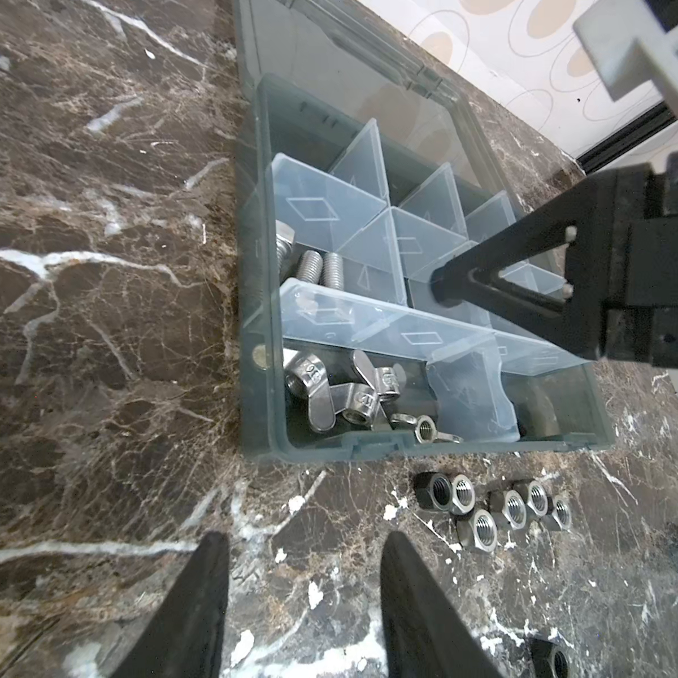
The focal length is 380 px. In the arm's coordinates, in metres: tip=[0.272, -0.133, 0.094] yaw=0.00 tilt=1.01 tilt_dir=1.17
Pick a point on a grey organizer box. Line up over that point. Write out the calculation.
Grey organizer box: at (393, 238)
Where the gripper would land: (191, 546)
Gap right in the image ≈ 0.079 m
Gap up in the image ≈ 0.143 m
Image right, in the arm's axes = (cos(yaw), sin(yaw)) = (cos(0.00), sin(0.00)) = (1.000, 0.000)
Image up, in the arm's axes = (-sin(yaw), cos(yaw)) = (0.000, 1.000)
Move = gap right × image right + gap up × image up = 0.079 × (1.000, 0.000) + 0.143 × (0.000, 1.000) = (0.079, 0.143) m
Goal = tip + move = (0.272, -0.133) + (0.079, 0.143) = (0.351, 0.010) m
Distance to move = √(0.079² + 0.143²) = 0.163 m
Lined up to begin with (within 0.02 m)? 0.163 ≥ 0.02, so no
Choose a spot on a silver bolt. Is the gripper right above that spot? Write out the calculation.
Silver bolt: at (310, 266)
Where the gripper would land: (191, 546)
Gap right in the image ≈ 0.049 m
Gap up in the image ≈ 0.138 m
Image right, in the arm's axes = (cos(yaw), sin(yaw)) = (cos(0.00), sin(0.00)) = (1.000, 0.000)
Image up, in the arm's axes = (-sin(yaw), cos(yaw)) = (0.000, 1.000)
Move = gap right × image right + gap up × image up = 0.049 × (1.000, 0.000) + 0.138 × (0.000, 1.000) = (0.049, 0.138) m
Goal = tip + move = (0.272, -0.133) + (0.049, 0.138) = (0.321, 0.005) m
Distance to move = √(0.049² + 0.138²) = 0.146 m
Lined up (within 0.02 m)? 0.146 ≥ 0.02, so no
